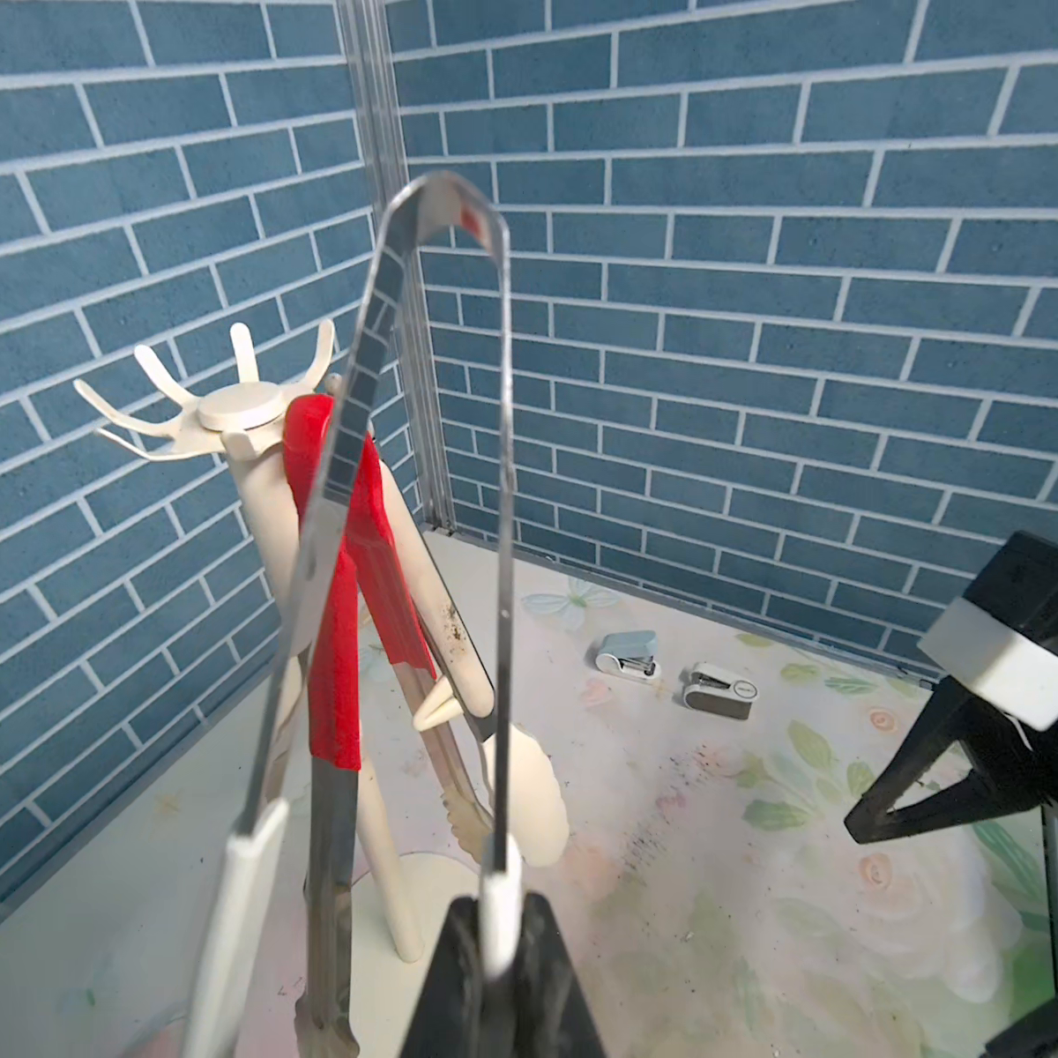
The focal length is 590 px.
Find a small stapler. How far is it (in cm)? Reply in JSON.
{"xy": [719, 692], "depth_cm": 57.5}
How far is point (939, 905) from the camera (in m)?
0.441
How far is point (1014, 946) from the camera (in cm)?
41.9
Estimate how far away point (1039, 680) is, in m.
0.175
